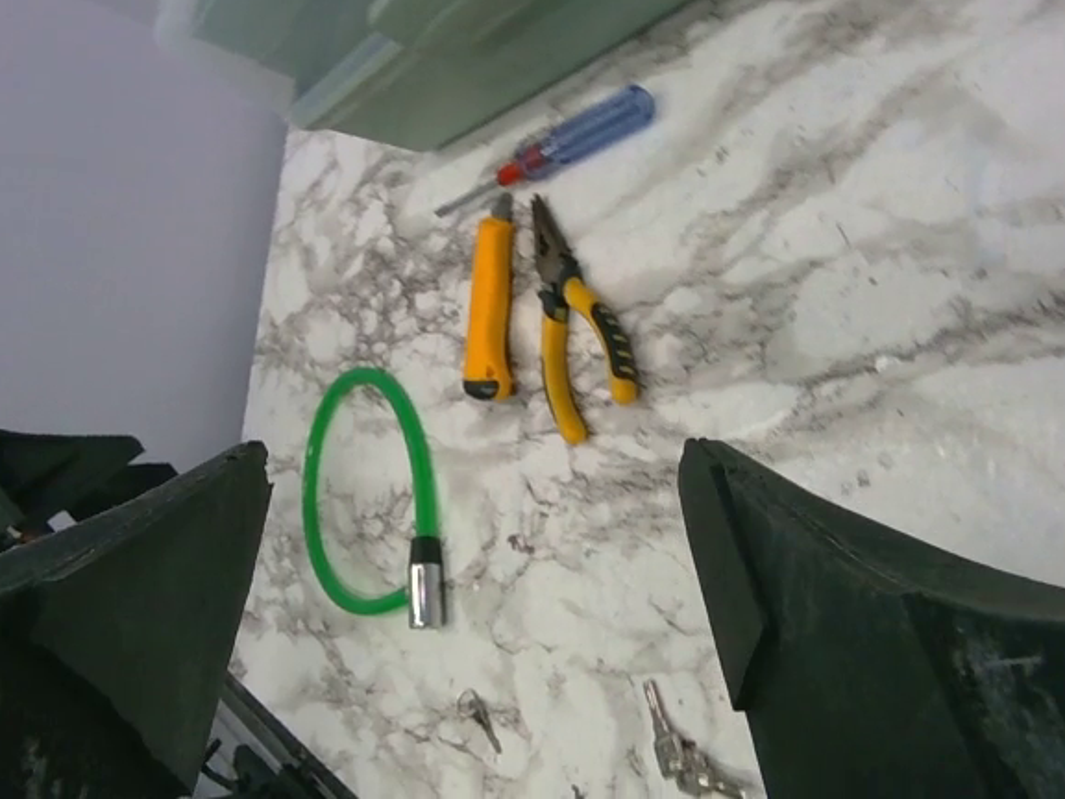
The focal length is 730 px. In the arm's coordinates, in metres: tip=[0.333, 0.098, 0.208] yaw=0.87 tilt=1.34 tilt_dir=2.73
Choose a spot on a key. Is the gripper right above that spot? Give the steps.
Key: at (470, 705)
Spot straight below the gripper: (905, 517)
Offset right in the picture ≈ -0.275 m
Offset up in the picture ≈ -0.085 m
Picture right, in the arm's axes = (cos(yaw), sin(yaw)) = (cos(0.87), sin(0.87)) = (0.645, 0.764)
Picture up, in the arm's axes = (-sin(yaw), cos(yaw)) = (-0.764, 0.645)
Move = offset right · picture right + offset up · picture up = -0.275 · (0.645, 0.764) + (-0.085) · (-0.764, 0.645) = (-0.112, -0.265) m
New position = tip + move = (0.333, 0.098) + (-0.112, -0.265) = (0.221, -0.167) m
Length of the move = √((-0.112)² + (-0.265)²) = 0.288 m
Lined up (within 0.02 m)? 0.288 ≥ 0.02, so no
